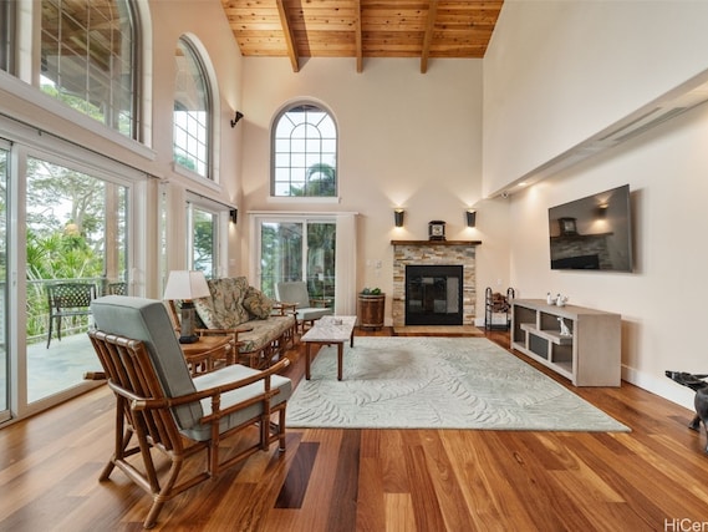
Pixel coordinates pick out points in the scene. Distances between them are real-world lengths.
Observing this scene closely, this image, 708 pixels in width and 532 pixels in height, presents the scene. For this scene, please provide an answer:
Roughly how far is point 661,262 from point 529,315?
1.80m

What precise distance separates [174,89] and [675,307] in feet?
19.2

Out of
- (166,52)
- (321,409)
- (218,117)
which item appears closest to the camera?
(321,409)

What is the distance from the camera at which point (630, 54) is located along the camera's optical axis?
263cm

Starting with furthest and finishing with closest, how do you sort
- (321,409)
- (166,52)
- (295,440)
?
1. (166,52)
2. (321,409)
3. (295,440)

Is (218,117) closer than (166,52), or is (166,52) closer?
(166,52)

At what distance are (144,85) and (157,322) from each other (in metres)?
3.47

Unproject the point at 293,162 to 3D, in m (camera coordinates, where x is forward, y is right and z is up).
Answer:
(6.61, -1.20, 2.06)

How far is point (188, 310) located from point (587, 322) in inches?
144

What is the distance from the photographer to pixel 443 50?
241 inches

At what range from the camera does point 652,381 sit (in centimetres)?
290

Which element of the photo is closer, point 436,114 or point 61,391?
point 61,391

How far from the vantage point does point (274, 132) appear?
661cm

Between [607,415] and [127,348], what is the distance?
3.23 metres

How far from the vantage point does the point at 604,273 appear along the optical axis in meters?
3.52

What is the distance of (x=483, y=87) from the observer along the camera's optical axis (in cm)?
624

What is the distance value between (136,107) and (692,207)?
17.7 ft

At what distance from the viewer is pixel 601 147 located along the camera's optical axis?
3.44 meters

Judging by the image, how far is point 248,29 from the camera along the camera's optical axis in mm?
5895

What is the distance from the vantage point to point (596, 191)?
3669mm

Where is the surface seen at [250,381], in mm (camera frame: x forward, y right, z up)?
(1778, -546, -619)

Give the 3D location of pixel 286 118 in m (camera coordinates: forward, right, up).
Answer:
(6.62, -1.32, 2.93)

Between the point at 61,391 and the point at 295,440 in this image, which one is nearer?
the point at 295,440
